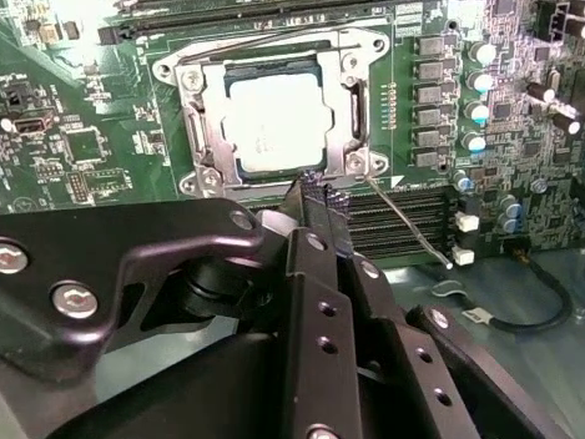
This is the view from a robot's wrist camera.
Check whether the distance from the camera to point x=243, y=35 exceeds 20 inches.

No.

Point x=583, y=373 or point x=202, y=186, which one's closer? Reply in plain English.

Of point x=202, y=186 and point x=583, y=373, the one in front from the camera's view is point x=583, y=373.

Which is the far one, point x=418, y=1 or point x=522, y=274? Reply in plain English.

When point x=418, y=1 and point x=522, y=274 are compared by camera distance, the farther is point x=522, y=274.

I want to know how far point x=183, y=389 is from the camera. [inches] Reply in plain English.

From the viewpoint of this photo, point x=183, y=389 is 2.7 inches away.

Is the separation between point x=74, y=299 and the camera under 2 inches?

No.

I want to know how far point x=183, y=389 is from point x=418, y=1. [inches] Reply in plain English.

As the crow flies, point x=183, y=389 to point x=418, y=1 is 7.7 inches.

